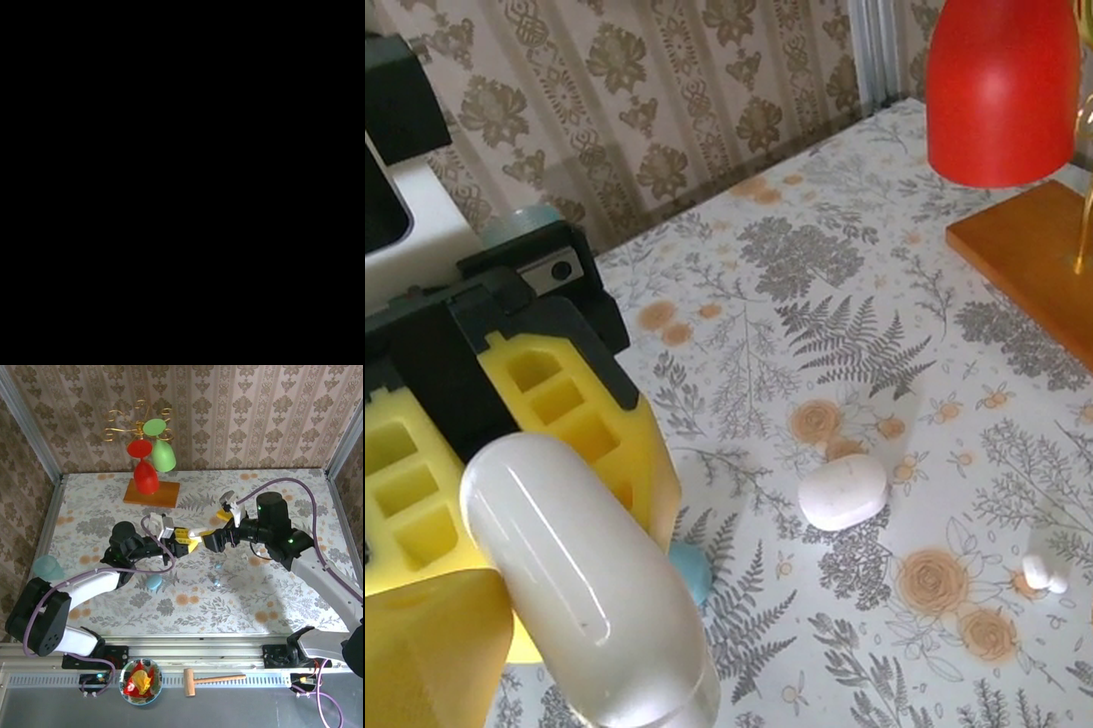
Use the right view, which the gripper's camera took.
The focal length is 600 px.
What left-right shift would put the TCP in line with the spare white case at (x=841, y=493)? 2.9 centimetres to the right.
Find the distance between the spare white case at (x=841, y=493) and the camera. 38.0 centimetres.
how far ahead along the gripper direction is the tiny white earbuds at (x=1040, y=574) 18.4 centimetres.
